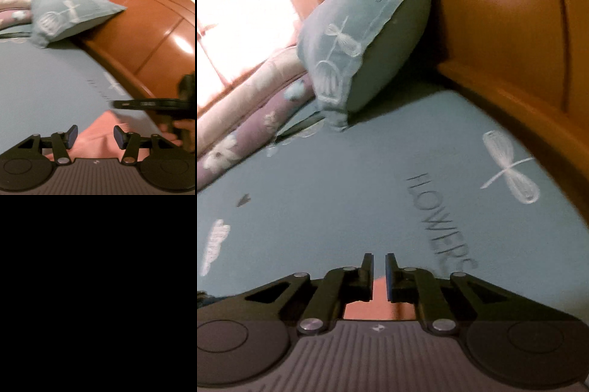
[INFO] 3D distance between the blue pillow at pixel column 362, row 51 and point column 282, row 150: 27.9 centimetres
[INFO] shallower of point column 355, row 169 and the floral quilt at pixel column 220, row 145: point column 355, row 169
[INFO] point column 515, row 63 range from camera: 19.2 centimetres
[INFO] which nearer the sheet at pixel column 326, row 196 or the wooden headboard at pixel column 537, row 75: the wooden headboard
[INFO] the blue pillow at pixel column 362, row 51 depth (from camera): 31.5 centimetres
